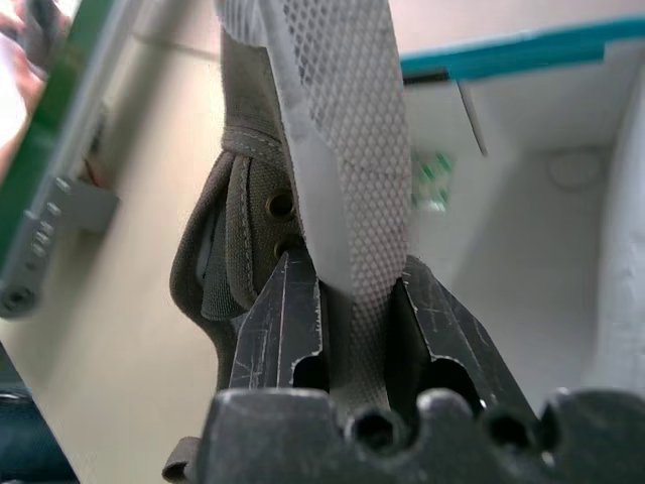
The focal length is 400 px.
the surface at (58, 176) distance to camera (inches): 13
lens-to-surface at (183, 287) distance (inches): 5
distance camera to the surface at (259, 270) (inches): 4
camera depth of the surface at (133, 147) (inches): 14
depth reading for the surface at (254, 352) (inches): 2
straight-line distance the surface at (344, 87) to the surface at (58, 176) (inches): 14
